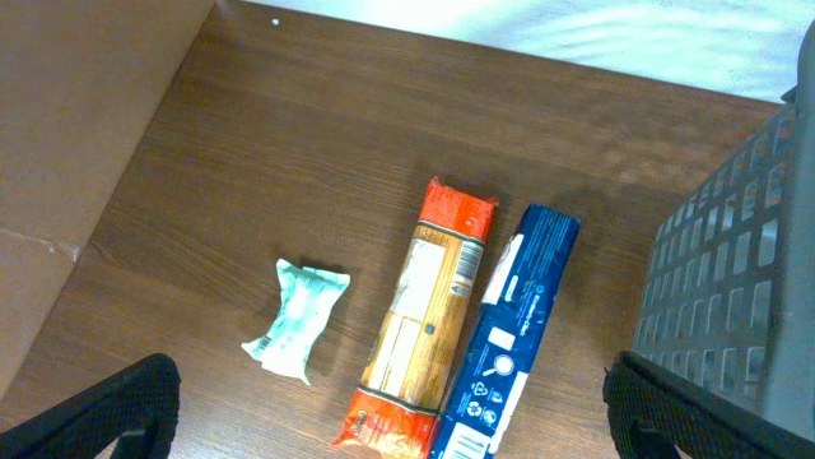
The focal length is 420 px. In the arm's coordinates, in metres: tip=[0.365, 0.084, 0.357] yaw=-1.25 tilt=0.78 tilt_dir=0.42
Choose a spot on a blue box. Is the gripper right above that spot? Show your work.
Blue box: at (522, 288)
Spot straight below the gripper: (439, 368)
Gap right in the picture ≈ 0.080 m
Gap up in the picture ≈ 0.072 m
Picture right, in the arm's axes = (cos(yaw), sin(yaw)) = (cos(-1.25), sin(-1.25)) = (0.315, -0.949)
Picture up, in the arm's axes = (-sin(yaw), cos(yaw)) = (0.949, 0.315)
Move = gap right * picture right + gap up * picture up = 0.080 * (0.315, -0.949) + 0.072 * (0.949, 0.315) = (0.094, -0.053) m
Target = tip + move = (0.365, 0.084) + (0.094, -0.053) = (0.459, 0.031) m
Length of the move = sqrt(0.094^2 + (-0.053)^2) = 0.108 m
Lined up (within 0.02 m)? 0.108 >= 0.02, so no
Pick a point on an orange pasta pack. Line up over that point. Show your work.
Orange pasta pack: at (397, 397)
Spot straight below the gripper: (439, 368)
Gap right in the picture ≈ -0.042 m
Gap up in the picture ≈ -0.027 m
Picture right, in the arm's axes = (cos(yaw), sin(yaw)) = (cos(-1.25), sin(-1.25)) = (0.315, -0.949)
Picture up, in the arm's axes = (-sin(yaw), cos(yaw)) = (0.949, 0.315)
Move = gap right * picture right + gap up * picture up = -0.042 * (0.315, -0.949) + (-0.027) * (0.949, 0.315) = (-0.039, 0.031) m
Target = tip + move = (0.365, 0.084) + (-0.039, 0.031) = (0.326, 0.115) m
Length of the move = sqrt((-0.039)^2 + 0.031^2) = 0.050 m
Already lined up (within 0.02 m)? 0.050 >= 0.02, so no
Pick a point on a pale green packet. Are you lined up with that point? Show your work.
Pale green packet: at (312, 287)
Spot straight below the gripper: (439, 368)
Gap right in the picture ≈ -0.136 m
Gap up in the picture ≈ 0.082 m
Picture right, in the arm's axes = (cos(yaw), sin(yaw)) = (cos(-1.25), sin(-1.25)) = (0.315, -0.949)
Picture up, in the arm's axes = (-sin(yaw), cos(yaw)) = (0.949, 0.315)
Move = gap right * picture right + gap up * picture up = -0.136 * (0.315, -0.949) + 0.082 * (0.949, 0.315) = (0.035, 0.155) m
Target = tip + move = (0.365, 0.084) + (0.035, 0.155) = (0.400, 0.239) m
Length of the move = sqrt(0.035^2 + 0.155^2) = 0.159 m
Lined up (within 0.02 m)? 0.159 >= 0.02, so no
